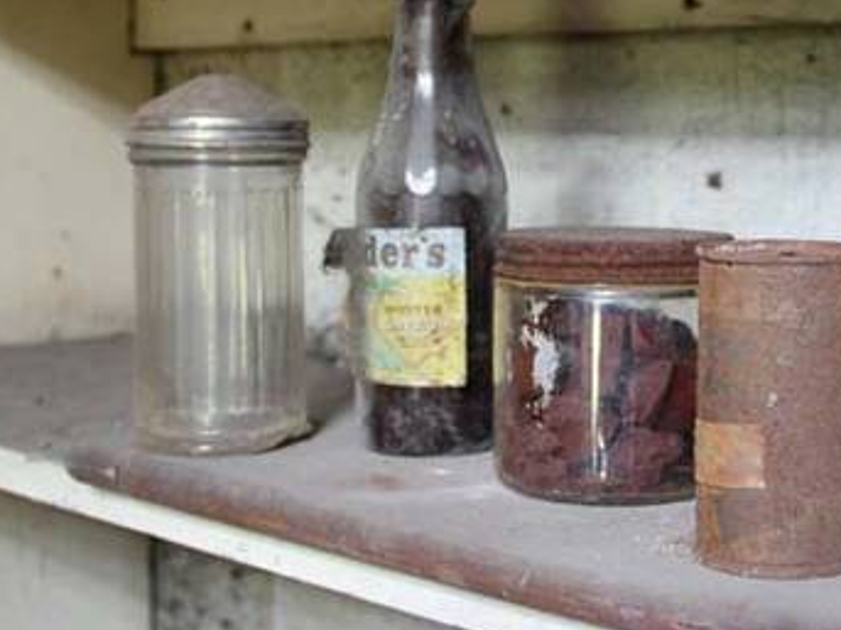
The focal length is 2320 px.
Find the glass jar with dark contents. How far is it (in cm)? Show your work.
Location: (597, 364)
Endpoints: (594, 501), (599, 229)
Apparent size = √((599 − 594)² + (501 − 229)²) = 272 px
Physical size ≈ 10.0 cm
Distance from the camera = focal length × physical size ÷ apparent size = 2320 × 10.0 ÷ 272 = 85.3 cm
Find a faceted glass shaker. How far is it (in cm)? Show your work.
Location: (216, 268)
Endpoints: (216, 77), (216, 449)
Apparent size = 449 − 77 = 372 px
Physical size ≈ 16.0 cm
Distance from the camera = focal length × physical size ÷ apparent size = 2320 × 16.0 ÷ 372 = 99.8 cm
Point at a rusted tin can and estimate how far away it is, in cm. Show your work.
Location: (783, 408)
Endpoints: (778, 577), (785, 241)
Apparent size = √((785 − 778)² + (577 − 241)²) = 336 px
Physical size ≈ 10.9 cm
Distance from the camera = focal length × physical size ÷ apparent size = 2320 × 10.9 ÷ 336 = 75.3 cm
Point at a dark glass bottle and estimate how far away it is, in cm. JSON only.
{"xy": [427, 214], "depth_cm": 93.4}
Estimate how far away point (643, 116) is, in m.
1.116
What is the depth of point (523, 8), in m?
1.144
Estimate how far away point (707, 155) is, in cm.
109.1
